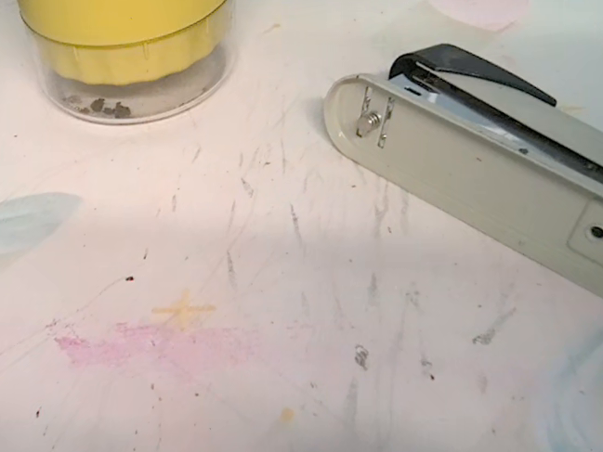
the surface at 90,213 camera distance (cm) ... 26.4
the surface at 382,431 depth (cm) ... 21.1
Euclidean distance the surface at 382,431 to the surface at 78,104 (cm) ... 20.4
